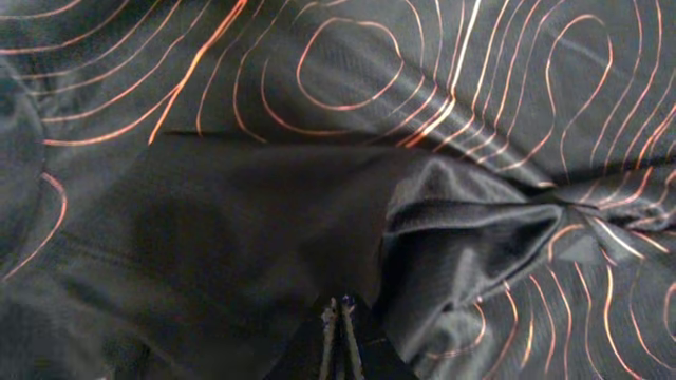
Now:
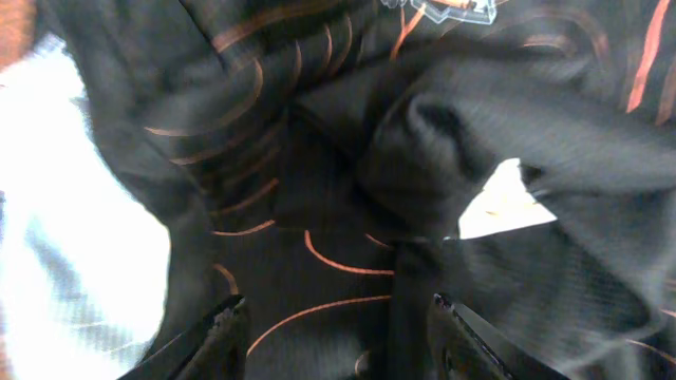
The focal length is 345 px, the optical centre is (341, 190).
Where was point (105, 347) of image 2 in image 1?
out of view
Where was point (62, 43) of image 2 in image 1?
out of view
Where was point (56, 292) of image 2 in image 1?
out of view
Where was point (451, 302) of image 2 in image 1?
on the gripper
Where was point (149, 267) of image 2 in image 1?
out of view
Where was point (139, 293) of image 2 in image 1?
out of view
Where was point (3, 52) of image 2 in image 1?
out of view
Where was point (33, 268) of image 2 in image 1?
out of view
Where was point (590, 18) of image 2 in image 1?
out of view
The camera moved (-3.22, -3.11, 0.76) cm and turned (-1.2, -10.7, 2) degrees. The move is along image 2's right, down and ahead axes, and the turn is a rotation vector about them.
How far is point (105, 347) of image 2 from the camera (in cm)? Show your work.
Match in image 1: out of view, so can't triangulate
Estimated depth ≈ 11.5 cm
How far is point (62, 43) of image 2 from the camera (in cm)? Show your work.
Match in image 1: out of view, so can't triangulate
Estimated depth ≈ 12.1 cm
